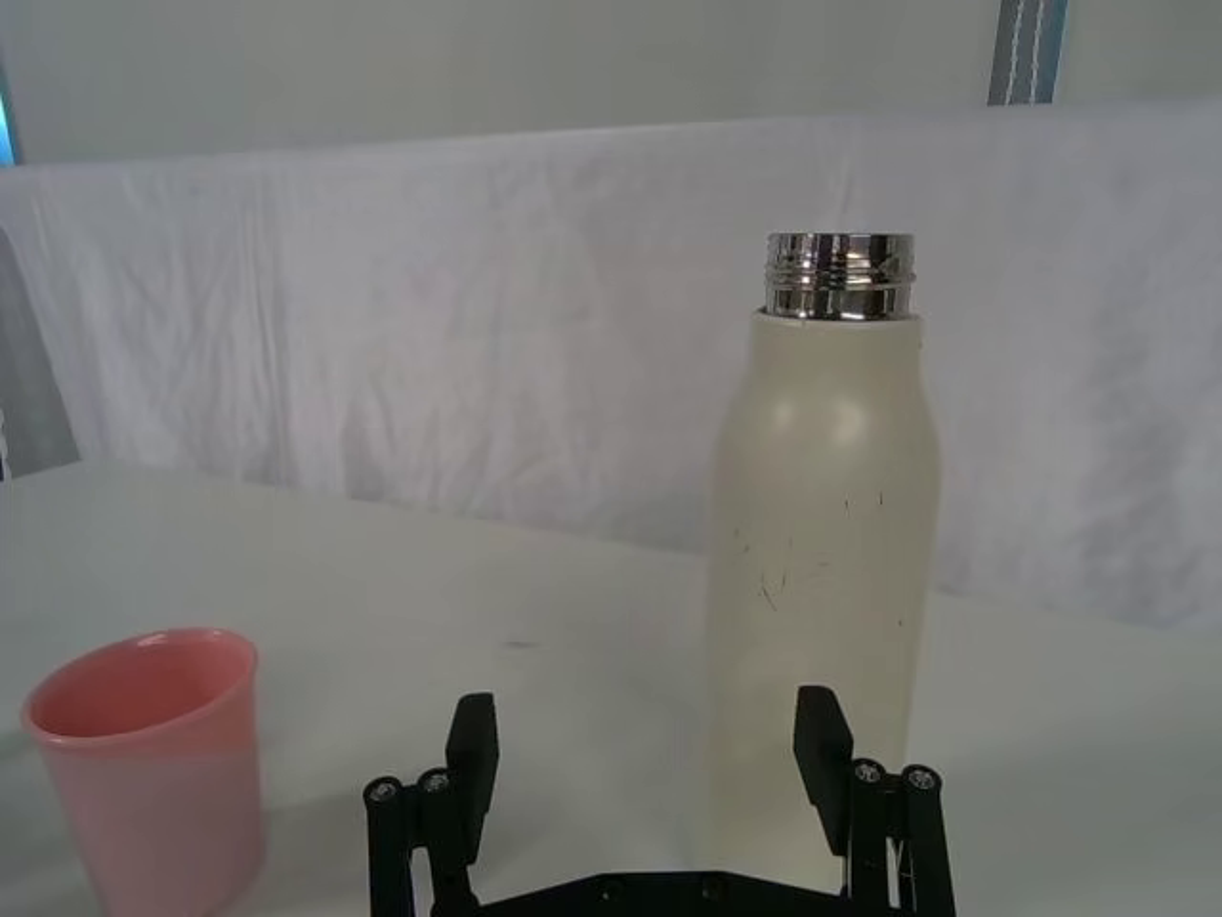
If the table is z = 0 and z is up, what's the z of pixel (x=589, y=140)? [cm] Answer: It's 30.1 centimetres up.
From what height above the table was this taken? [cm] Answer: It's 22.5 centimetres up.
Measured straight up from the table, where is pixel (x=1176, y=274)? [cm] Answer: Its height is 20.8 centimetres.
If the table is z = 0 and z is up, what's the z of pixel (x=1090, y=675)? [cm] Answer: Its height is 0.0 centimetres.
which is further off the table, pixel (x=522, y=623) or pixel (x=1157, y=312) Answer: Pixel (x=1157, y=312) is higher.
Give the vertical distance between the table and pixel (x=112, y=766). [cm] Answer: Its height is 7.7 centimetres.
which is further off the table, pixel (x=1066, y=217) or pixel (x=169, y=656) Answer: It's pixel (x=1066, y=217).
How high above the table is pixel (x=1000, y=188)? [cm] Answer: Its height is 25.9 centimetres.
